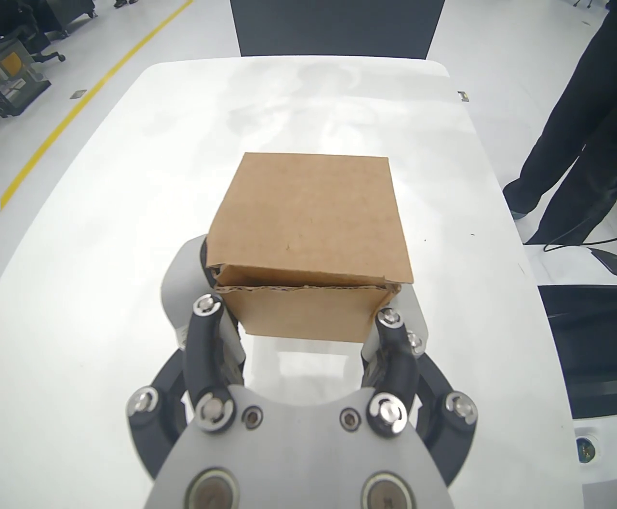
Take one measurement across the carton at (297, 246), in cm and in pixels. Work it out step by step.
True size ≈ 7.8 cm
Opposite edges: (206, 242), (407, 251)
Size in the image = √((407 - 206)² + (251 - 242)²) = 201 px
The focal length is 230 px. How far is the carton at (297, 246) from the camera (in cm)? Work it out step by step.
Distance = focal length × true size / size in the image = 230 × 7.8 / 201 = 8.9 cm
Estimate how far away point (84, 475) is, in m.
0.160
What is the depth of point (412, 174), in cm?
28.5
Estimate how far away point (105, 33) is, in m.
2.368
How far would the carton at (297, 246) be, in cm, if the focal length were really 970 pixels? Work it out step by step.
Distance = focal length × true size / size in the image = 970 × 7.8 / 201 = 37.6 cm
